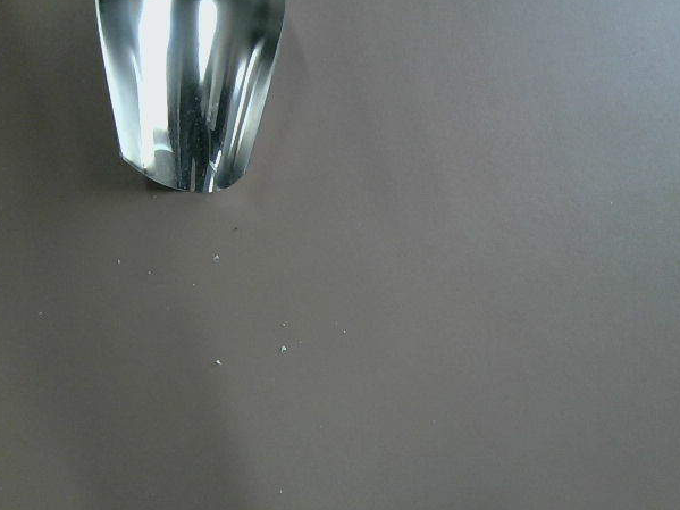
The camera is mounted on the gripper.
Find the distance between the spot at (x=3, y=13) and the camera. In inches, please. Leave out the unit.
11.9

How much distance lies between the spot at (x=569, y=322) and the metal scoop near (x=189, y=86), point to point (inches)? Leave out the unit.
10.4

